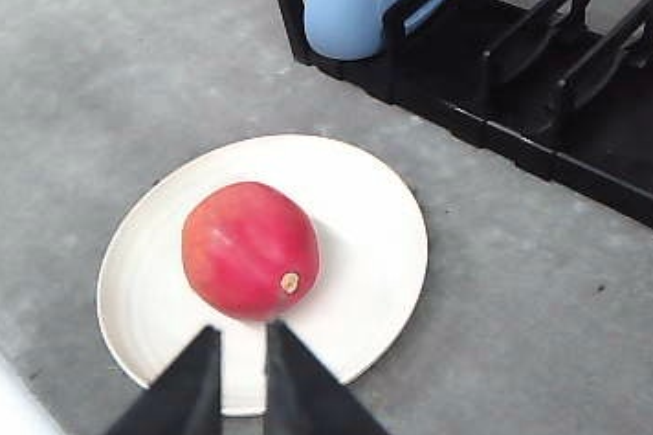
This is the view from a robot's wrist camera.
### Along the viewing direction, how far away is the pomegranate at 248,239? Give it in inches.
17.6 inches

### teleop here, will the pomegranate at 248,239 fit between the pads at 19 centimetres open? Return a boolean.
true

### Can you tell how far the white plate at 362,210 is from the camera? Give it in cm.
51.4 centimetres

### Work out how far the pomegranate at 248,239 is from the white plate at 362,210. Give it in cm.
9.9 centimetres

